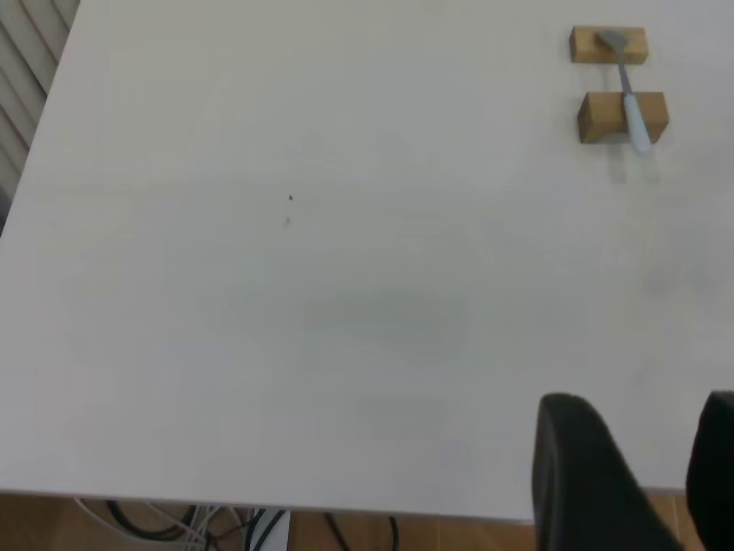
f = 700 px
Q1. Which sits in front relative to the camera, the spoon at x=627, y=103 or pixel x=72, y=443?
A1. Pixel x=72, y=443

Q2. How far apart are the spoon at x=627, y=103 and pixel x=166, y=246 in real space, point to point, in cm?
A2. 36.6 centimetres

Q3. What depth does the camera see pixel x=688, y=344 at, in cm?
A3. 49.3 centimetres

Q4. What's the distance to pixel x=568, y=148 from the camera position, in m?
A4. 0.563 metres

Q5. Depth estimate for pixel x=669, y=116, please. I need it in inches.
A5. 22.6 inches

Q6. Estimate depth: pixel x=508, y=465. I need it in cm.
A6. 46.0 centimetres

